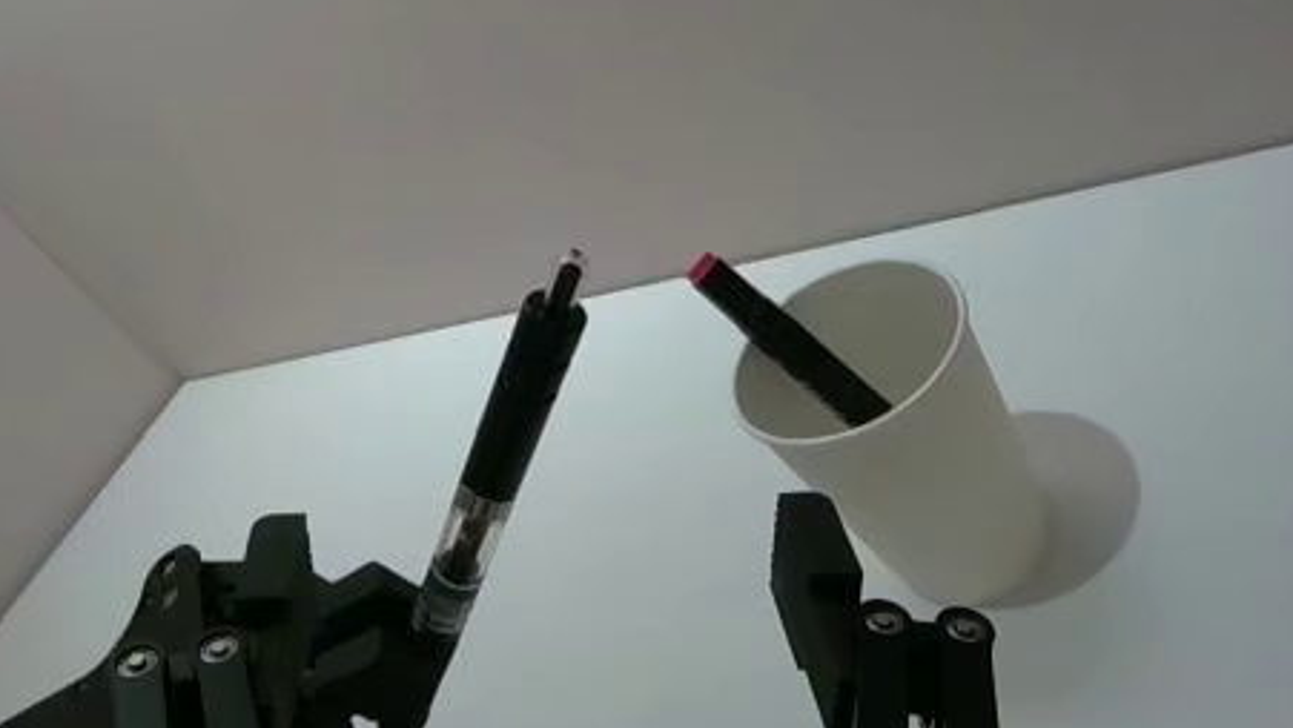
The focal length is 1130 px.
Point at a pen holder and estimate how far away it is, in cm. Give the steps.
Pixel: (933, 485)
Endpoints: (803, 481), (1002, 400)
Apparent size = sqrt((1002 - 803)^2 + (481 - 400)^2) = 215 px
True size ≈ 7.1 cm
Distance = focal length * true size / apparent size = 1130 * 7.1 / 215 = 37.3 cm
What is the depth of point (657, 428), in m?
0.615
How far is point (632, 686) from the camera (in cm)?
49.9
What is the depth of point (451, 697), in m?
0.563
